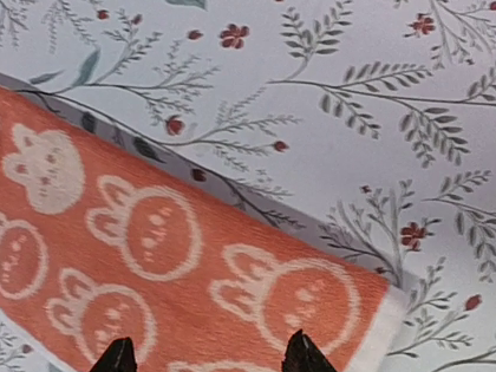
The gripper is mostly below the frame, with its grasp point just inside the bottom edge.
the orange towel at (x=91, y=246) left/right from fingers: Left by 6.2 cm.
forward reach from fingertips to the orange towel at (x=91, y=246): 10.3 cm.
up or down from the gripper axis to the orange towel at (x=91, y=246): Down.
